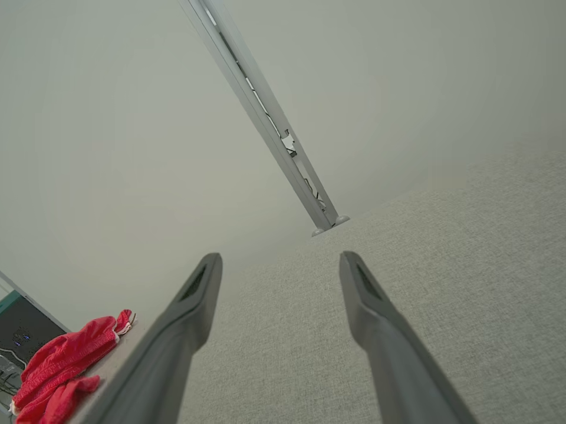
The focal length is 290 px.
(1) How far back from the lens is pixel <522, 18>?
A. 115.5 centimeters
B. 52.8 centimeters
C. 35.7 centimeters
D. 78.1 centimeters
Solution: B. 52.8 centimeters
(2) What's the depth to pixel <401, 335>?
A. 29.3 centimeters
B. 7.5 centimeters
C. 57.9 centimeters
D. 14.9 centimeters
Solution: B. 7.5 centimeters
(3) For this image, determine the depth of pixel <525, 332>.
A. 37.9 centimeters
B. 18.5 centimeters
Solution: B. 18.5 centimeters
